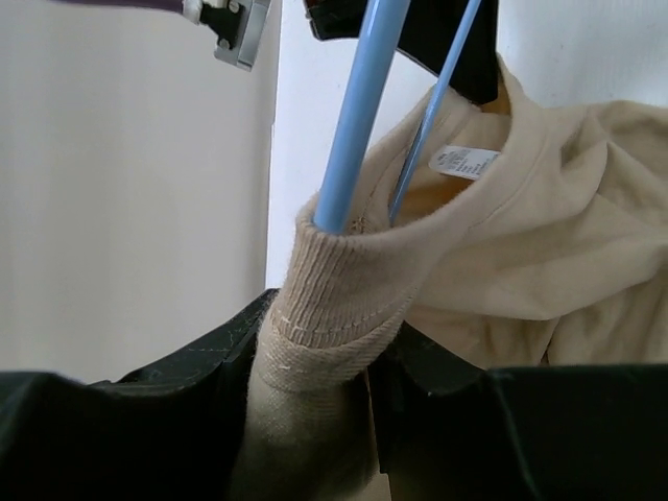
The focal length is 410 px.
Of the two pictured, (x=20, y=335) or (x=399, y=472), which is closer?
(x=399, y=472)

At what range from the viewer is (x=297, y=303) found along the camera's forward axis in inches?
2.90

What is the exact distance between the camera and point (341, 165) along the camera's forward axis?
7.3cm

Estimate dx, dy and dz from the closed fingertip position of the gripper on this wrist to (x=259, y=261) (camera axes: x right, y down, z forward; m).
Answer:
(-0.125, -0.008, 0.540)

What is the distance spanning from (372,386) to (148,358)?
1.916 feet

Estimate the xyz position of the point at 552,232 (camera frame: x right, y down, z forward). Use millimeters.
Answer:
(125, -14, 235)

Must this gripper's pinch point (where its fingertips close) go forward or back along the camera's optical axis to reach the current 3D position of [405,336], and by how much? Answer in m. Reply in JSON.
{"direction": "back", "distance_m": 0.051}

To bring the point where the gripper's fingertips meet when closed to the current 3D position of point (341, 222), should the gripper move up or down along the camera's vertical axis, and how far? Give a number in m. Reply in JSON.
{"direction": "up", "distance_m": 0.022}

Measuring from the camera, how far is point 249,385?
8.5 cm

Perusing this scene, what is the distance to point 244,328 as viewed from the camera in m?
0.105

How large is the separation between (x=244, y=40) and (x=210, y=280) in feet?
1.563

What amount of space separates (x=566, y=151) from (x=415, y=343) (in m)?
0.212

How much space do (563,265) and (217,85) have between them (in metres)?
0.563

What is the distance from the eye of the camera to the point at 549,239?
23.6 cm

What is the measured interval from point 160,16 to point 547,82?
0.511m

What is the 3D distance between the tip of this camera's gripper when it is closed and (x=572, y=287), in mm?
160

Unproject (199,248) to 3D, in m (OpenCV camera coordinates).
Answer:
(-0.211, -0.012, 0.629)

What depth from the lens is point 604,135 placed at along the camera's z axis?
25.2 centimetres

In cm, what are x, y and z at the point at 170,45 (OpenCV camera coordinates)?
(-23.4, -29.6, 56.8)

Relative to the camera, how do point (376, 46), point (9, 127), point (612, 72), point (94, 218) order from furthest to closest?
1. point (94, 218)
2. point (9, 127)
3. point (612, 72)
4. point (376, 46)

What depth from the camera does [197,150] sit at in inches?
24.03

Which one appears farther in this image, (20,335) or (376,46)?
(20,335)

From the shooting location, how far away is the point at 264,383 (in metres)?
0.080

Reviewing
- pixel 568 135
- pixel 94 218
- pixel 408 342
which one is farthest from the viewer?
pixel 94 218

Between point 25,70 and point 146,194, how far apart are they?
7.43 inches

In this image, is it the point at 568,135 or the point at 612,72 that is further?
the point at 612,72

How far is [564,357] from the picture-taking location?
0.248m
